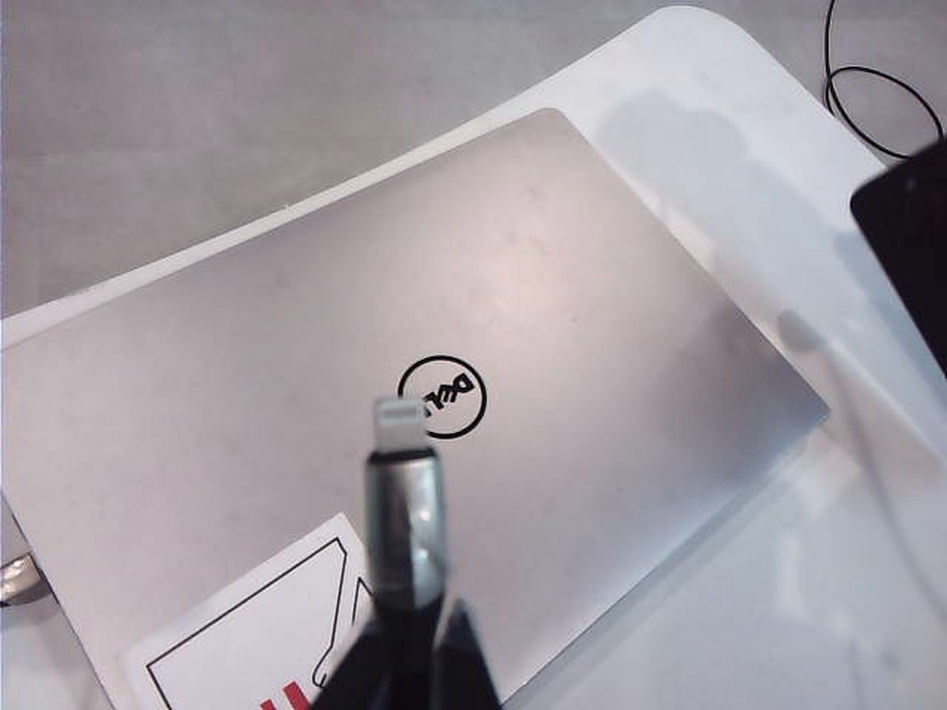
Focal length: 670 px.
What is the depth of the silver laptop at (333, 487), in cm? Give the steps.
True span ~ 32.5 cm
Opposite edges: (64, 608), (735, 308)
Apparent span = sqrt((735 - 64)**2 + (608 - 308)**2) = 735 px
Depth = focal length * true span / apparent span = 670 * 32.5 / 735 = 29.6 cm
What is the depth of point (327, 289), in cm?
31.4
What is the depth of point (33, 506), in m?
0.252
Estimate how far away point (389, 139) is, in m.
1.268
